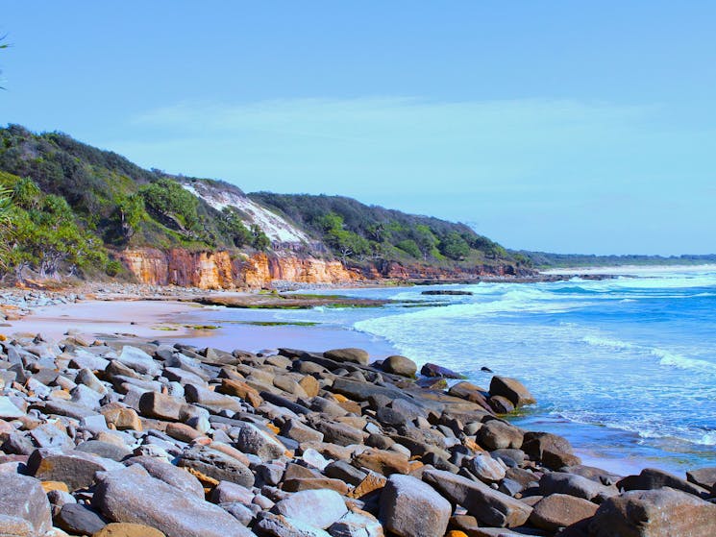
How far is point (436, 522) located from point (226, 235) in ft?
187

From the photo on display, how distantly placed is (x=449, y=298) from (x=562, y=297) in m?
9.24

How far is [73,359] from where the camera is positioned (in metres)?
8.46

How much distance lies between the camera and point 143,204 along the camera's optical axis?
48094 mm

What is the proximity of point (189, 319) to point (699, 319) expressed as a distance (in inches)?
834

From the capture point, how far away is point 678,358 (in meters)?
16.9

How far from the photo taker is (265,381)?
10312mm

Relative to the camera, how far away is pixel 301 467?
5.38 metres

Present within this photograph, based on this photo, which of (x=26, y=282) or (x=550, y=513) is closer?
(x=550, y=513)

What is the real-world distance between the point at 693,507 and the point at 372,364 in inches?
424

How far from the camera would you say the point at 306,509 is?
452cm

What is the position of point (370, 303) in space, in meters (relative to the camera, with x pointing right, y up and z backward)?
(0.73, -2.03, -39.25)

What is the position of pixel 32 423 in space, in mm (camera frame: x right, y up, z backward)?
(-2567, -1219, -5270)

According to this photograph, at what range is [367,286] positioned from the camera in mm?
67000

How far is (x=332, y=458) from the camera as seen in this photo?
6422mm

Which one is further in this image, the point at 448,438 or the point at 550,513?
the point at 448,438

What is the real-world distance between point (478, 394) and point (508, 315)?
1959 cm

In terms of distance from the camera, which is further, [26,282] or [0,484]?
[26,282]

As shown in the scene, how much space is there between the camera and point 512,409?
38.2 ft

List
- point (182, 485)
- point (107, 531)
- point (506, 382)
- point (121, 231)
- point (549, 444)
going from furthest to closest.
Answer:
point (121, 231) → point (506, 382) → point (549, 444) → point (182, 485) → point (107, 531)

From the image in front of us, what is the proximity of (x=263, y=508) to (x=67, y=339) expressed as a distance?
26.8 ft

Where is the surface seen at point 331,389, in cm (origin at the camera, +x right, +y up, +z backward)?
(-45, -203, -1120)

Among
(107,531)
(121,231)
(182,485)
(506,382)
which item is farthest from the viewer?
(121,231)
